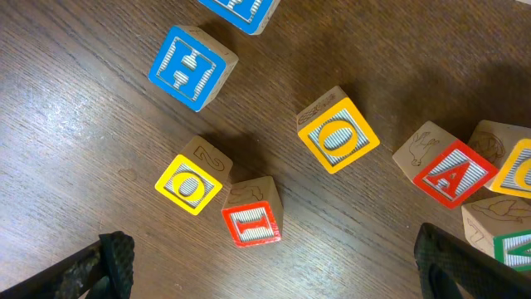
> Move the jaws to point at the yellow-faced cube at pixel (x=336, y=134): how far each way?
Right: 3.5 cm; up: 2.1 cm.
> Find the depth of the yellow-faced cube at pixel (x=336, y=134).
13.2 cm.
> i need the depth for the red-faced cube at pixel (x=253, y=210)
15.5 cm.
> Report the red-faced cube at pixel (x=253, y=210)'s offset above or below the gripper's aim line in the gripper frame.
Down: 2.7 cm.
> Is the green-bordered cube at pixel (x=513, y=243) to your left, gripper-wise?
No.
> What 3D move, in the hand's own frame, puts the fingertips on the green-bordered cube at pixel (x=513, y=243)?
Right: 13.7 cm; down: 3.9 cm; forward: 3.9 cm.
